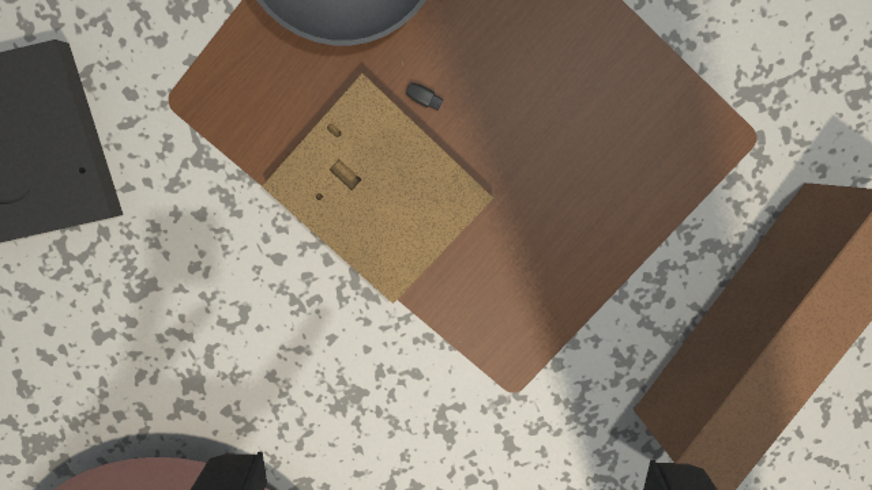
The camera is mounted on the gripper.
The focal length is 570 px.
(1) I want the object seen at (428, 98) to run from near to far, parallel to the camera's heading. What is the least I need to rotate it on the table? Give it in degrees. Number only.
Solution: 60
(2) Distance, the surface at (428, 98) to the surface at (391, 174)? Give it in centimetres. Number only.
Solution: 5.6
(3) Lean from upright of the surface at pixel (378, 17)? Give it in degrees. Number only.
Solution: 52
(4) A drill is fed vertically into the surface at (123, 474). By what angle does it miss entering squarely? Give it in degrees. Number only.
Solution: 26
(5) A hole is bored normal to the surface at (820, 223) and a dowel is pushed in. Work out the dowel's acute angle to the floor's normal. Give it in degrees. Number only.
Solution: 90
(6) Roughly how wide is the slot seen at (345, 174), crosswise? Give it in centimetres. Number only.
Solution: 1.0
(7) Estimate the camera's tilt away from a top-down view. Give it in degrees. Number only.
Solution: 10
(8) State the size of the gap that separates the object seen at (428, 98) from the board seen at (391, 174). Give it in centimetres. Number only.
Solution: 1.0
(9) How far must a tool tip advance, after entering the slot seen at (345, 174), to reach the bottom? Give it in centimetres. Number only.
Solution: 1.0
